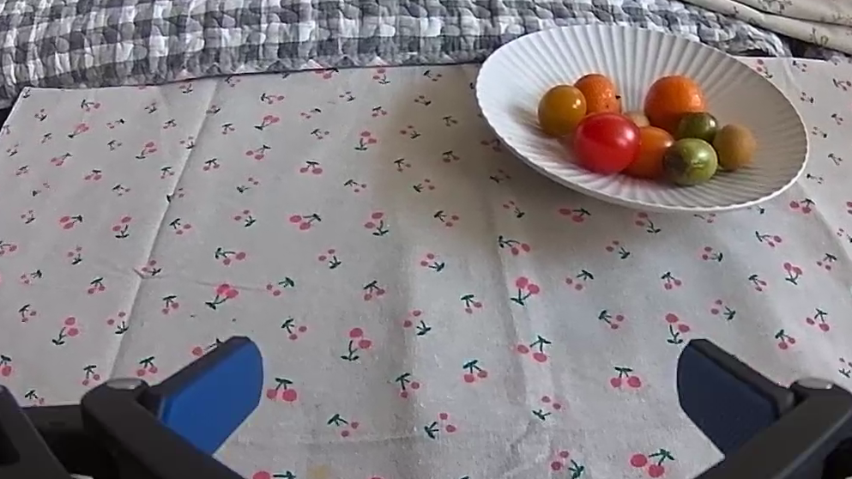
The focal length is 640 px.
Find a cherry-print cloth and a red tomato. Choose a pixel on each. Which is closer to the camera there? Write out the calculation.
Cherry-print cloth: at (470, 335), depth ≈ 29.6 cm
Red tomato: at (608, 137), depth ≈ 35.2 cm
Depths: 29.6 < 35.2
Closer to the camera: cherry-print cloth
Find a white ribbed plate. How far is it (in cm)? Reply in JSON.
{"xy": [632, 56], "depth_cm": 46.3}
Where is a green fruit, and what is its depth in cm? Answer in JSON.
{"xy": [690, 160], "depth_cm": 34.9}
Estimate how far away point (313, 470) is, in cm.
23.9
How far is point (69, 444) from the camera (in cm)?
8.1
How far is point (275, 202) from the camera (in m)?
0.37
